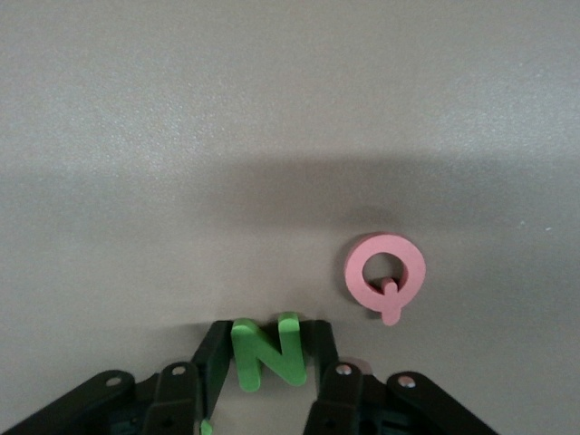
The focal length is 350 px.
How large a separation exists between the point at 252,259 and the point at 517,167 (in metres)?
0.12

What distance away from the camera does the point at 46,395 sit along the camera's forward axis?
161 mm

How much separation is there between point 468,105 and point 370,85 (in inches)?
1.63

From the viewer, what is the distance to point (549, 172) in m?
0.15

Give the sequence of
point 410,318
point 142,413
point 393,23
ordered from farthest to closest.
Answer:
point 410,318, point 393,23, point 142,413

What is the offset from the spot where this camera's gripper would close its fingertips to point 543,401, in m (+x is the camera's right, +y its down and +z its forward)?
(0.129, 0.023, 0.001)

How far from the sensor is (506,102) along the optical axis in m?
0.14

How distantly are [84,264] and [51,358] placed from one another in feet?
0.16

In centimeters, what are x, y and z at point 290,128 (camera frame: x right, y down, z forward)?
(-0.1, -3.8, 14.3)

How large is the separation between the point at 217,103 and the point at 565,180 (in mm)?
149

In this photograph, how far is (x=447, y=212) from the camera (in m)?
0.15

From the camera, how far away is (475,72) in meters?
0.14

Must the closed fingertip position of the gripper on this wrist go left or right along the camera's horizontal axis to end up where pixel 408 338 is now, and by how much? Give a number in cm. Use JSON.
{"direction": "right", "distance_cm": 6.3}

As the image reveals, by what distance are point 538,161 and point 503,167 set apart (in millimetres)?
15

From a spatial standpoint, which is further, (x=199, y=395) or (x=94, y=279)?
(x=94, y=279)

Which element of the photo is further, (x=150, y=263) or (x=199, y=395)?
(x=150, y=263)

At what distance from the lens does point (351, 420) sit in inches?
3.37

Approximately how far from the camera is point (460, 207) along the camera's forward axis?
5.87 inches

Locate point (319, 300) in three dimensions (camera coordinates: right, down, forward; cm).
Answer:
(1.2, 3.5, 15.5)

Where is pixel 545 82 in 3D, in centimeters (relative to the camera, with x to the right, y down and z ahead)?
(10.2, -5.6, 14.1)

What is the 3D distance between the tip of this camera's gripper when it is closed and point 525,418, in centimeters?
12.5

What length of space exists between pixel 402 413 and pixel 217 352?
0.07 m

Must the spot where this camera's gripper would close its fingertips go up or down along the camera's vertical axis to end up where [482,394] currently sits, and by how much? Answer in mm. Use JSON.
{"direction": "down", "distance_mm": 19}

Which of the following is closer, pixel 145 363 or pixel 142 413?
pixel 142 413

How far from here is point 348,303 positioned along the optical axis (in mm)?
156

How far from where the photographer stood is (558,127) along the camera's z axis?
14.4 cm

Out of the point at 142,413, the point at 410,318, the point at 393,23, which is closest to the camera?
the point at 142,413
